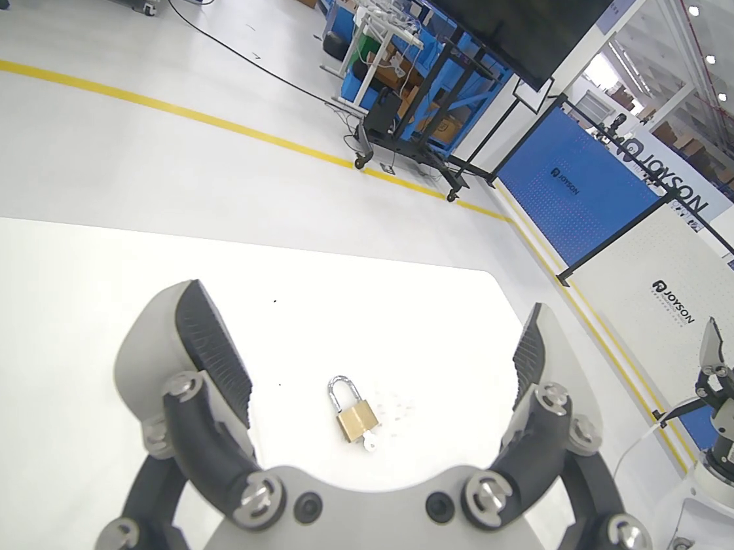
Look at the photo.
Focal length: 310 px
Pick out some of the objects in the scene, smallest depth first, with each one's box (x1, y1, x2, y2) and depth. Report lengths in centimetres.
1. brass padlock: [328, 375, 379, 451], 36.8 cm
2. black monitor stand: [354, 29, 497, 202], 242.8 cm
3. cardboard box: [367, 45, 423, 91], 279.6 cm
4. blue box: [340, 69, 378, 111], 288.7 cm
5. blue partition panel: [498, 109, 658, 265], 303.0 cm
6. blue box: [323, 0, 354, 41], 359.6 cm

